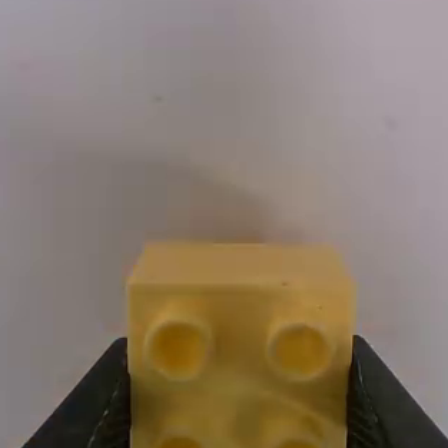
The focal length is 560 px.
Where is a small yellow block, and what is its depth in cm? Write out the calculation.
Position in the image: (239, 329)
Endpoints: (130, 374), (347, 374)
Apparent size = 347 - 130 = 217 px
Physical size ≈ 3.1 cm
Depth = focal length · physical size / apparent size = 560 · 3.1 / 217 = 8.0 cm
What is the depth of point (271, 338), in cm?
7.6
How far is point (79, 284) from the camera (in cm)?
11.2
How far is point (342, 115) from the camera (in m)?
0.10
